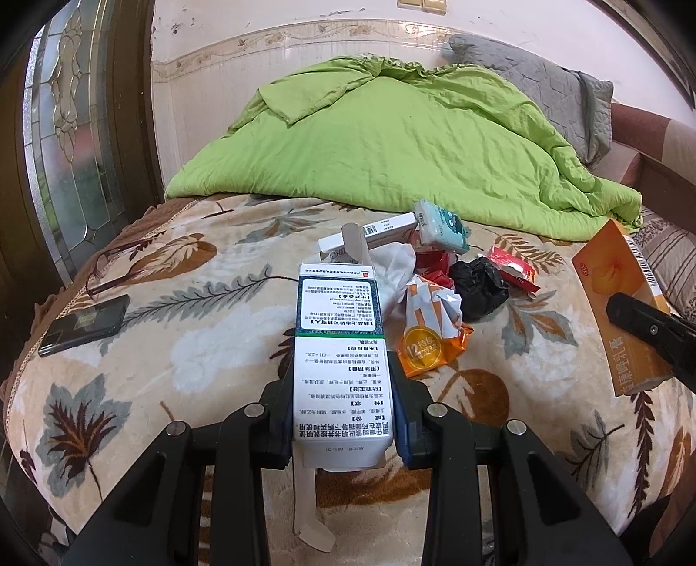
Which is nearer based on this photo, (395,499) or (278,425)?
(278,425)

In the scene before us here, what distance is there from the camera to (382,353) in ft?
0.315

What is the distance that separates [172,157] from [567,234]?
1.363 m

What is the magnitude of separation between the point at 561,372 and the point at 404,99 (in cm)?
66.2

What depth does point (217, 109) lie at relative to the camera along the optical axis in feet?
2.480

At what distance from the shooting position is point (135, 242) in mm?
384

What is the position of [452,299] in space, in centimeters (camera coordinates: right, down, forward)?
(7.6, 0.7, 18.3)

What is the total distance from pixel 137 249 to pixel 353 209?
0.413m

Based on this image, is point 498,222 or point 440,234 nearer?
point 440,234

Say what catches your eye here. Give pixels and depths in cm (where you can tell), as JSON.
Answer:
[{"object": "dark phone", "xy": [85, 325]}, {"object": "white medicine box", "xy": [339, 348], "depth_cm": 9.5}, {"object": "grey pillow", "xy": [544, 83]}, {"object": "long white box", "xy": [383, 231], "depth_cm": 27.1}, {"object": "tissue pack", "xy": [440, 227], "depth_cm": 26.5}, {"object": "crumpled tissue", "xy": [396, 270], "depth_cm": 24.2}]

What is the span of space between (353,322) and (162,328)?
0.228 m

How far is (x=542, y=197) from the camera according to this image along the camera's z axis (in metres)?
0.526

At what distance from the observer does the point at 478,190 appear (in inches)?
19.82

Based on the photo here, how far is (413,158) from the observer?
507mm

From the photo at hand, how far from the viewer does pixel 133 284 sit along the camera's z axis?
28.5 centimetres

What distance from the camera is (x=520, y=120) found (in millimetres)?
518

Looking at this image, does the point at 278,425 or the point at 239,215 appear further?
the point at 239,215

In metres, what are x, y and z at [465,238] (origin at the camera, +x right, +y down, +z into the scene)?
(0.143, -0.061, 0.294)
